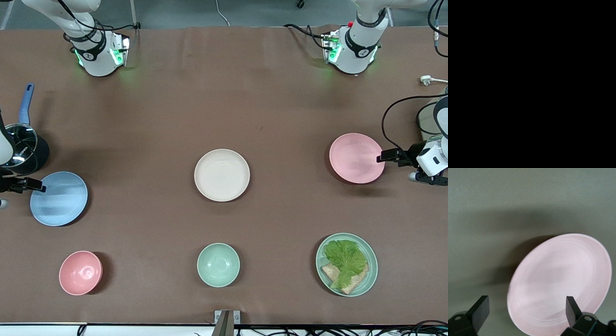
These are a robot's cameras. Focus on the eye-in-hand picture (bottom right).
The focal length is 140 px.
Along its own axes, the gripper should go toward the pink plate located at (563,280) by 60 mm right and 5 mm up.
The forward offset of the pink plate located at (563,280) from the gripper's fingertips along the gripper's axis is 87 mm.
